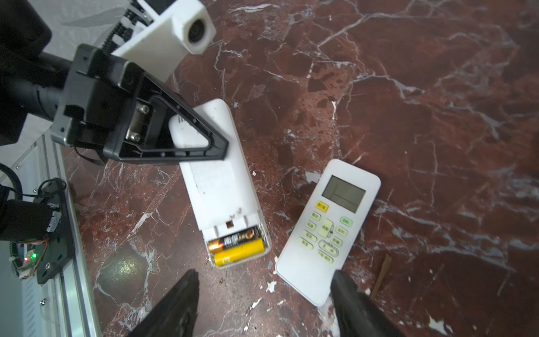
If something is placed just left of the face-up remote at (327, 230) in the picture, is it on the side of the face-up remote at (327, 230) that faces the black battery at (236, 236)?
(A) no
(B) yes
Answer: B
Looking at a see-through print of this image from behind, is the face-up remote at (327, 230) to the right or left of the black battery at (236, 236)?
(A) left
(B) right
Answer: A
Does a band rising from the image's bottom edge touch the yellow battery at (240, 253) before it touches the face-down remote at (222, 187)?
(A) no
(B) yes
Answer: B
